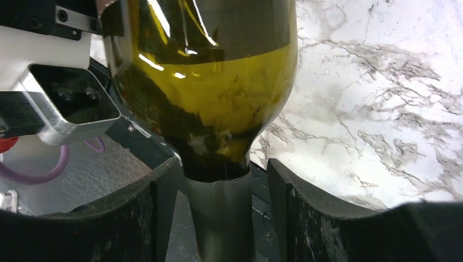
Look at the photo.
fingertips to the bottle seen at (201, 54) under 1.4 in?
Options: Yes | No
No

